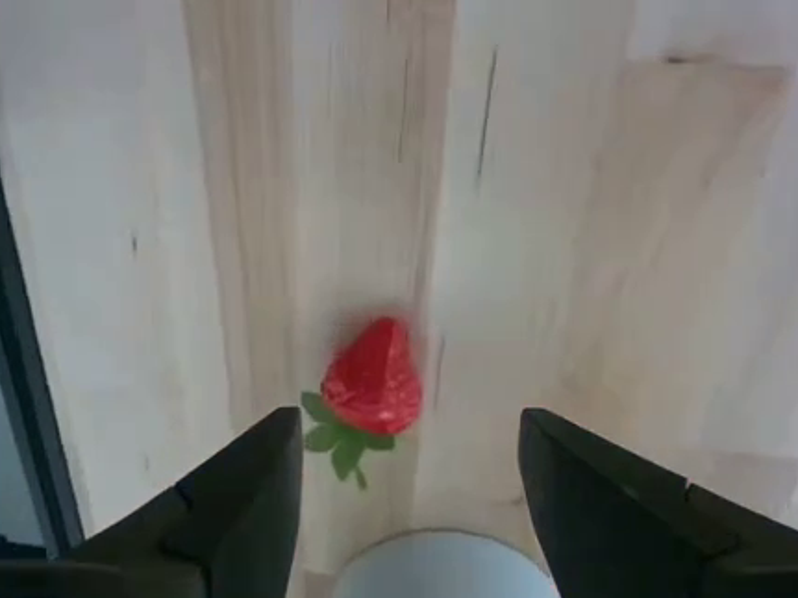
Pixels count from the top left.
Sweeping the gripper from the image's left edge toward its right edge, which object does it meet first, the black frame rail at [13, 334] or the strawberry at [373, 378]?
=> the black frame rail
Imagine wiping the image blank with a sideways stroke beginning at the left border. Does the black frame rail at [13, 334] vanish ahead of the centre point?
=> yes
